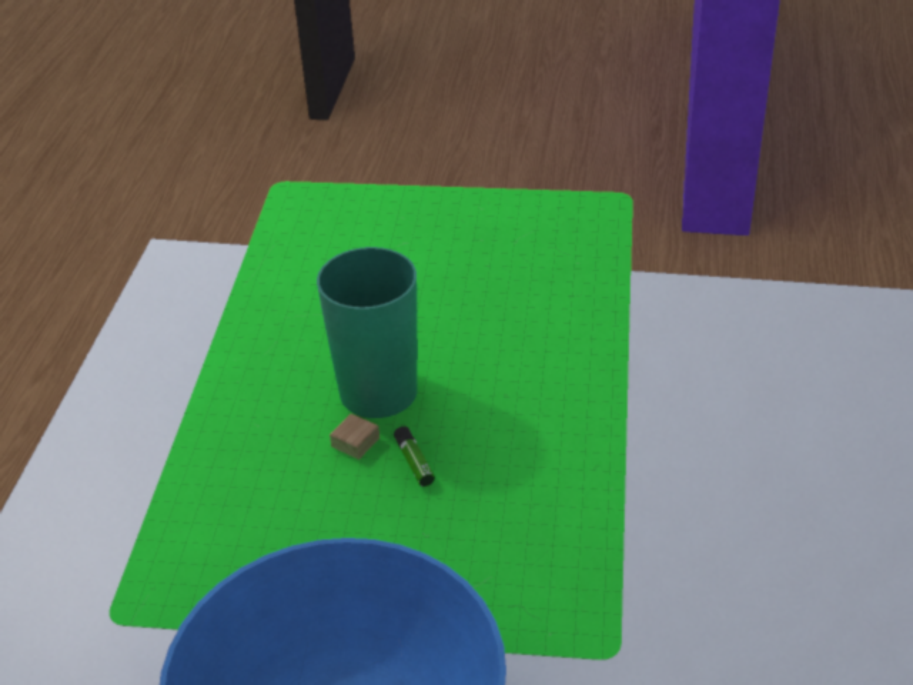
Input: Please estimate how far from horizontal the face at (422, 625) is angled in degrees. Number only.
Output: 50
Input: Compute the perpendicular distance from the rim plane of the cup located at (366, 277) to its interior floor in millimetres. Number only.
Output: 88
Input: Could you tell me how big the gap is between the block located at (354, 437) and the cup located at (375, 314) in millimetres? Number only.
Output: 9
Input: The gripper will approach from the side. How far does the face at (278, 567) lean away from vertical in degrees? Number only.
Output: 19
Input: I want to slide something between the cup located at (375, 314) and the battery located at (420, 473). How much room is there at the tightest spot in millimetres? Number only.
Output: 19
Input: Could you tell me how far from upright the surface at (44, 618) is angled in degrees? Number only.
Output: 90
